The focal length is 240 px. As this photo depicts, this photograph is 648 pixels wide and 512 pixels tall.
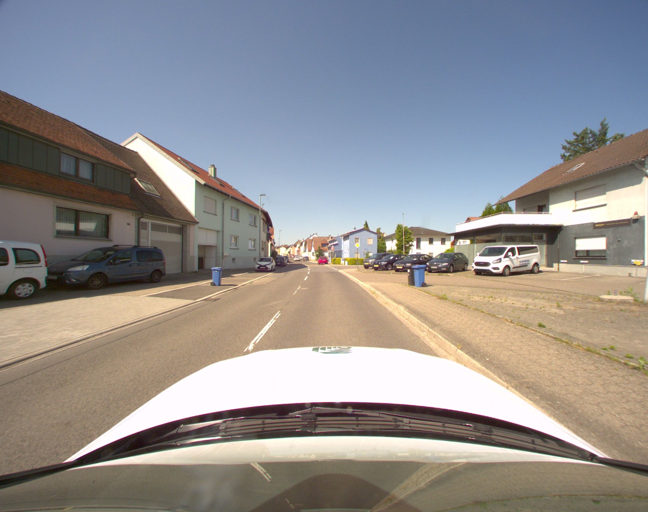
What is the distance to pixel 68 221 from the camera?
1119cm

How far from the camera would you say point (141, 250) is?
466 inches

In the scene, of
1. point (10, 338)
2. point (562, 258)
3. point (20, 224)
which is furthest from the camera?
point (562, 258)

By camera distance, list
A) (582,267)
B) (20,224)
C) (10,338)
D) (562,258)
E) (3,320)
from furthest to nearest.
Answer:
(562,258), (582,267), (20,224), (3,320), (10,338)

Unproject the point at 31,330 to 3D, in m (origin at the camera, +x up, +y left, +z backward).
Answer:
(-1.52, 6.06, -4.94)

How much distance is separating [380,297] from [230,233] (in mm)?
19785

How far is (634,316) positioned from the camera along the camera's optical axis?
4.79 metres

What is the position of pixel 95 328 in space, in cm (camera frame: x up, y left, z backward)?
(-158, 502, -522)

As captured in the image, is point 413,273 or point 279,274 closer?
point 413,273

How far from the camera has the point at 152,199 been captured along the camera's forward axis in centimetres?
1599

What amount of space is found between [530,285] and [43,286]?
712 inches

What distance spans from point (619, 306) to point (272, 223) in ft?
134

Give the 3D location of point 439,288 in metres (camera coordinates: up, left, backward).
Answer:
(-1.32, -4.43, -9.68)

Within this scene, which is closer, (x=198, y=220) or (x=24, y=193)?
(x=24, y=193)

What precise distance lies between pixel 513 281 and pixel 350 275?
9775 millimetres

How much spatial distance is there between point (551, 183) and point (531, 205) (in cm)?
427

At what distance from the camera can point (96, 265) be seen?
9.81 meters

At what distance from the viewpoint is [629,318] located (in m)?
4.64

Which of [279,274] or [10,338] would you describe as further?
[279,274]

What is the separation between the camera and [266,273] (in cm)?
2201

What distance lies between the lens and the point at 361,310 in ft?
21.9

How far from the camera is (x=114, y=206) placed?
1241 centimetres

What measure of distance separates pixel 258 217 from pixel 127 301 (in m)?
23.8
